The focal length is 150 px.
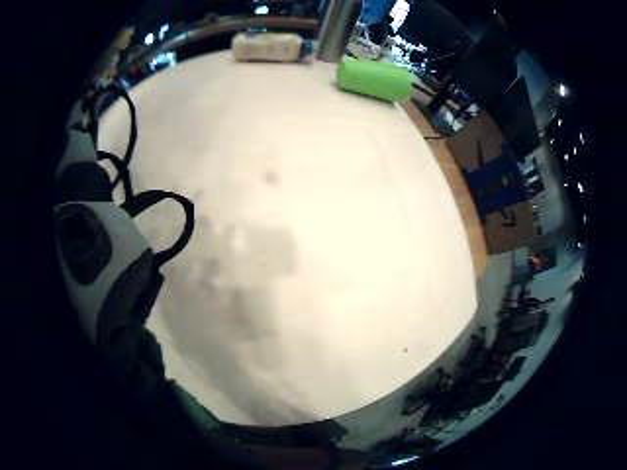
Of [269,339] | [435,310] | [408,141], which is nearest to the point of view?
[269,339]

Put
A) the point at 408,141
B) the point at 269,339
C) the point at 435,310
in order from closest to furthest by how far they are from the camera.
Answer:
1. the point at 269,339
2. the point at 435,310
3. the point at 408,141

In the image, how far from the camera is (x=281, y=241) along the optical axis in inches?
4.35

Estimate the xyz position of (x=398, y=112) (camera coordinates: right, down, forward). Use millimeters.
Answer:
(150, -186, 220)

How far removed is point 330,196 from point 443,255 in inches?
6.17

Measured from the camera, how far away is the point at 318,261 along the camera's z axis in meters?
0.112

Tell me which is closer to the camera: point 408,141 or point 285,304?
point 285,304

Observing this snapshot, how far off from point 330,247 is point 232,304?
8.5cm

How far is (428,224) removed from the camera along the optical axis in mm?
151

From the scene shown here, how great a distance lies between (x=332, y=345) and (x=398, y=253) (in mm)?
99

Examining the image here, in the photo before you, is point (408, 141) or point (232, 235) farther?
point (408, 141)

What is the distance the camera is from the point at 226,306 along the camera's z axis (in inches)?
3.43

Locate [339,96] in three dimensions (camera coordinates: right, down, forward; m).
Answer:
(0.036, -0.183, 0.196)

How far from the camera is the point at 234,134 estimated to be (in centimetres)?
13.3

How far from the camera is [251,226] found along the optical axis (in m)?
0.109

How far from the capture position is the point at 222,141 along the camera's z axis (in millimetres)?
127

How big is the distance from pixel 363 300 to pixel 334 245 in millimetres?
52

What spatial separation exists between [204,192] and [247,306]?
0.316 feet

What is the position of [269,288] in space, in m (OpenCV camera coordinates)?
(-0.033, 0.053, 0.098)

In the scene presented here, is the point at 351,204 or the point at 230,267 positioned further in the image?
the point at 351,204

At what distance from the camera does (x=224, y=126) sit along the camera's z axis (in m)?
0.134

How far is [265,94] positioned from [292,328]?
26.1cm

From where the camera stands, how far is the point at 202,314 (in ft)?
0.261
